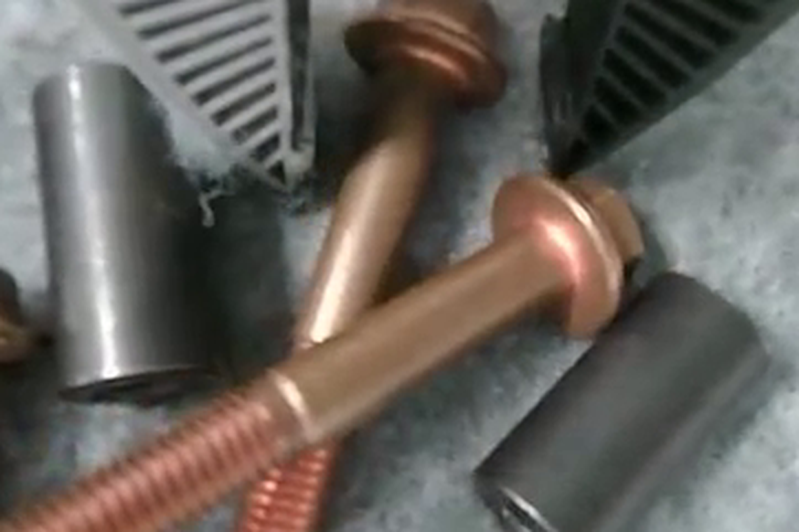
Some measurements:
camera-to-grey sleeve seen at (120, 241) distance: 3.8 inches
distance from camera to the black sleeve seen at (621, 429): 4.2 inches
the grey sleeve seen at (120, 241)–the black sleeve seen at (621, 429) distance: 2.2 inches
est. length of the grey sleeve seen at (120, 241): 1.4 inches
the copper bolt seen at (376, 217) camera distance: 4.3 inches
